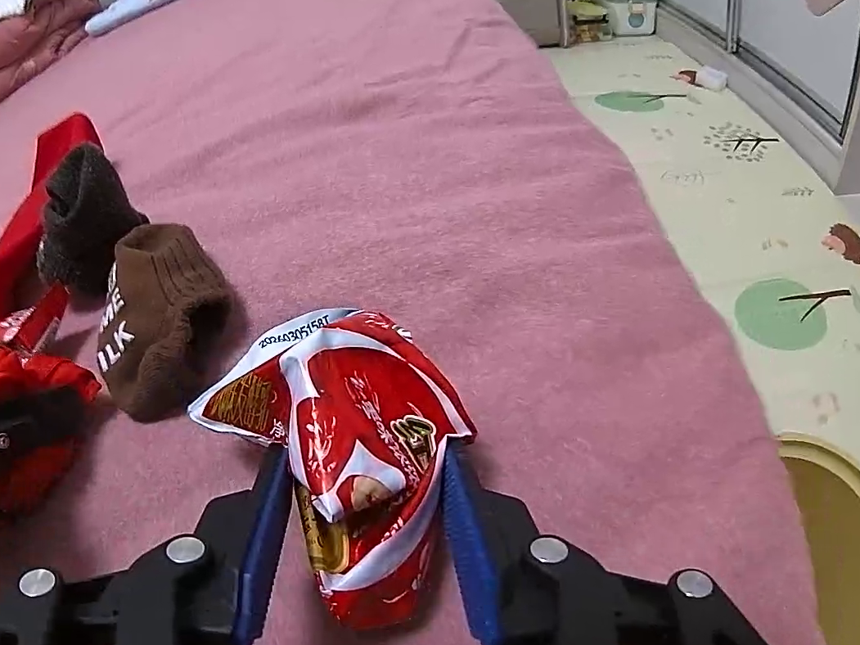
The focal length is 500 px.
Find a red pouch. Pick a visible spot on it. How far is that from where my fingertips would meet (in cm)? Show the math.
Where the fingertips would meet: at (367, 469), depth ~ 12.9 cm
Red pouch: at (372, 413), depth ~ 11.4 cm
Ahead = object depth - fingertip depth = 11.4 - 12.9 = -1.5 cm
Right of the fingertips ~ 0.1 cm
Down from the fingertips ~ -1.7 cm
Straight-line distance = sqrt(ahead**2 + right**2 + down**2) = sqrt((-1.5)**2 + 0.1**2 + (-1.7)**2) = 2.3 cm
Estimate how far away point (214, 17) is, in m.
0.642
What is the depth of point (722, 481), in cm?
11.2
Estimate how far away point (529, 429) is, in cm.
13.9
